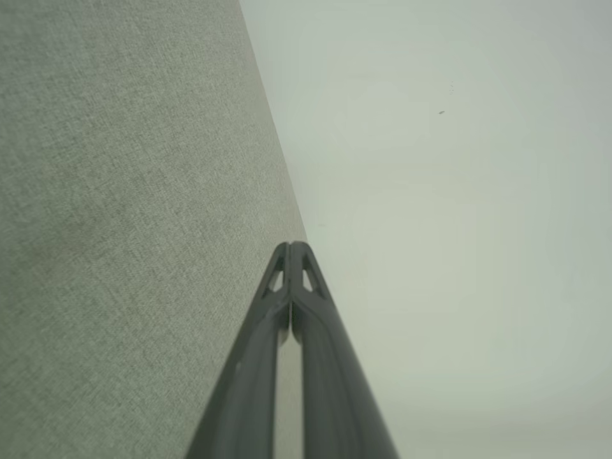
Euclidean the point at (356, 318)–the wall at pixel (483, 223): 354 mm
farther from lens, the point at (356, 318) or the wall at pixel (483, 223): the point at (356, 318)
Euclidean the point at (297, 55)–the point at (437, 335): 667 mm
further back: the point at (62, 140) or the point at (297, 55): the point at (297, 55)
